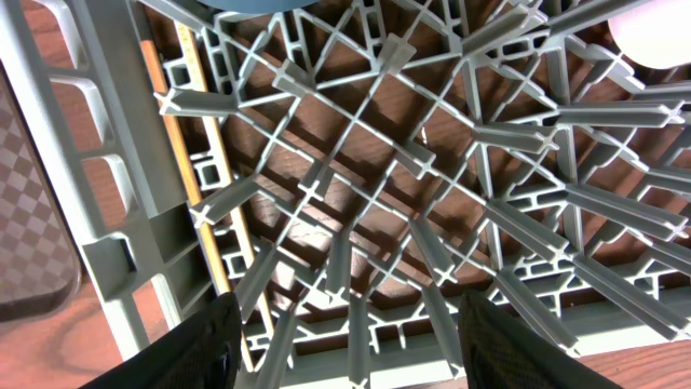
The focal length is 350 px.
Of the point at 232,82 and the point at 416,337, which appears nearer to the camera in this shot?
the point at 232,82

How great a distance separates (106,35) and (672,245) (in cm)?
37.6

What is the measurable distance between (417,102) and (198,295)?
19.8cm

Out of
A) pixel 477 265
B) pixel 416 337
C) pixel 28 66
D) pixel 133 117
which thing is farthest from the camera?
pixel 416 337

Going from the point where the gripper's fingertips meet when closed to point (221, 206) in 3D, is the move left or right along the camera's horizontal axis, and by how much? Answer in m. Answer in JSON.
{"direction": "left", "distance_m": 0.061}

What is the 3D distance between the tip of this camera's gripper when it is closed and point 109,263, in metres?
0.140

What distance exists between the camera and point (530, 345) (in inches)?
2.56

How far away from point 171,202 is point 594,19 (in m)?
0.258

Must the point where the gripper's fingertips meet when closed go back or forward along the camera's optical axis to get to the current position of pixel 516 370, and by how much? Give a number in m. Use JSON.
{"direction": "back", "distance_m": 0.032}

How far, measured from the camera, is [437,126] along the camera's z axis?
0.793 ft

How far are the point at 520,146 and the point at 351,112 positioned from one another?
107mm

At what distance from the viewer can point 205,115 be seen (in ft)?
0.605

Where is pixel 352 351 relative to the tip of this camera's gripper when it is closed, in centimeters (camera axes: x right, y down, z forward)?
(0.6, 5.7, 10.8)

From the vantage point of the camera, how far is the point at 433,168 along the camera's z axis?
22.8cm

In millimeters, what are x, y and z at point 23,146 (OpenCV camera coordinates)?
(-232, -34, 253)

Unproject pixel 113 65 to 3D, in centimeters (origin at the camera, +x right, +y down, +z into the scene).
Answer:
(-12.9, -7.2, 19.6)

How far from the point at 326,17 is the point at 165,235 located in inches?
6.69

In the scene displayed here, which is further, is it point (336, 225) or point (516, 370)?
point (336, 225)

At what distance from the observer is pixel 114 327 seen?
0.170 meters

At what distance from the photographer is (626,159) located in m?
0.229

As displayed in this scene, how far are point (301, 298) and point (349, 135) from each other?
5.00 inches

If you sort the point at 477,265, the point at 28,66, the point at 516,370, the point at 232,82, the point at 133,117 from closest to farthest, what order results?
the point at 516,370
the point at 28,66
the point at 133,117
the point at 232,82
the point at 477,265

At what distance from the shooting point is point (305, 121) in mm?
245

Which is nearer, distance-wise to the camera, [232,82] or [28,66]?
[28,66]

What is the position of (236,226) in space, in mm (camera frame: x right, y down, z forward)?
(-72, 23, 240)

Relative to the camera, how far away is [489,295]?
253mm

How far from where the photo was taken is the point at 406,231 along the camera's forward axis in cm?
24.8
